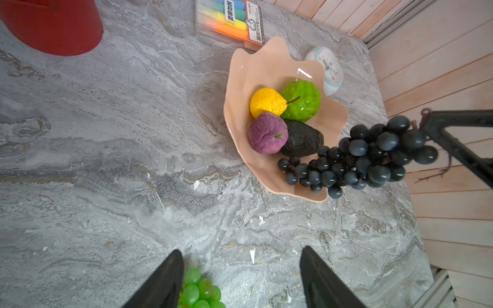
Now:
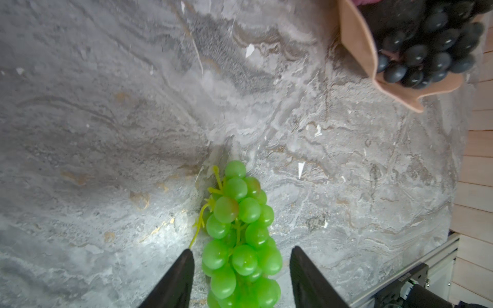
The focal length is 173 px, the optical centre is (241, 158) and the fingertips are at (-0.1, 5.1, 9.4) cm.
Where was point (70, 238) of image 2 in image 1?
out of view
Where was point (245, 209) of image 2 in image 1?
out of view
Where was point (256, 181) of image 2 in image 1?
[208, 282]
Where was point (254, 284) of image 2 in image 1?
out of view
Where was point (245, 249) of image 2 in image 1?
out of view
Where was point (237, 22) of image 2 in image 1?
[185, 171]
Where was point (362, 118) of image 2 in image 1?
[297, 199]
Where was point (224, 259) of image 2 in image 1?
out of view
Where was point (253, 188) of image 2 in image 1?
[205, 289]
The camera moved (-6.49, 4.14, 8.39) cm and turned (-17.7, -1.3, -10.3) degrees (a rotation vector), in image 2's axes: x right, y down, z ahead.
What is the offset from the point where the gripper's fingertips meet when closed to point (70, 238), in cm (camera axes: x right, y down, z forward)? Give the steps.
Match in image 1: out of view, so can't triangulate
Depth ≈ 12.4 cm
Right of the camera ≈ -12.3 cm
Down from the camera ≈ 5.3 cm
From the fingertips = (right, down, depth) - fingertips = (-12.3, 5.3, 12.4) - (-0.1, 5.1, 9.4) = (-12.2, 0.2, 3.0) cm
Between the fingers? no
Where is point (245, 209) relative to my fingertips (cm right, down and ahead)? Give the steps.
Match in image 1: out of view, so can't triangulate
Depth ≈ 12.9 cm
Right of the camera ≈ 0.2 cm
Down from the camera ≈ 3.6 cm
From the fingertips = (right, down, depth) - fingertips = (0.2, 3.6, 12.9) - (-0.1, 5.1, 9.4) = (0.3, -1.5, 3.5) cm
Between the fingers? no
